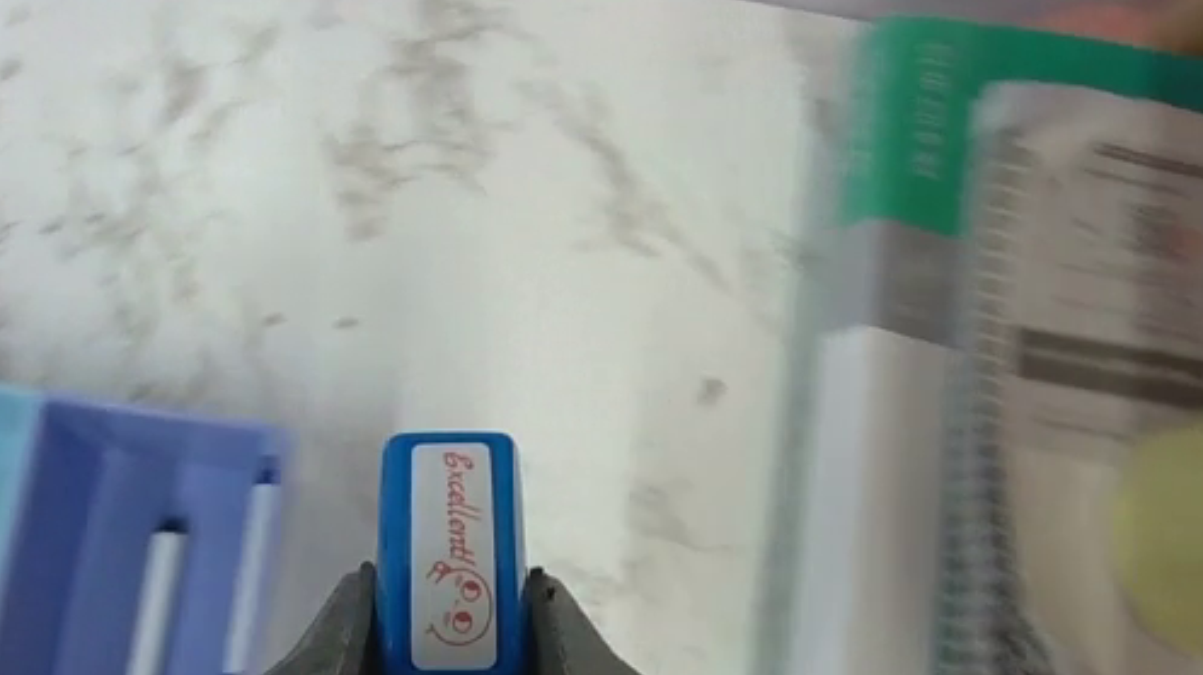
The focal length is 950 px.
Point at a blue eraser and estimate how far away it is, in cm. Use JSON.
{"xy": [451, 497], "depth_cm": 12.8}
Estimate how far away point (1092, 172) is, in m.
0.332
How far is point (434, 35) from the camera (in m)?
0.389
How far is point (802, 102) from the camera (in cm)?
39.5
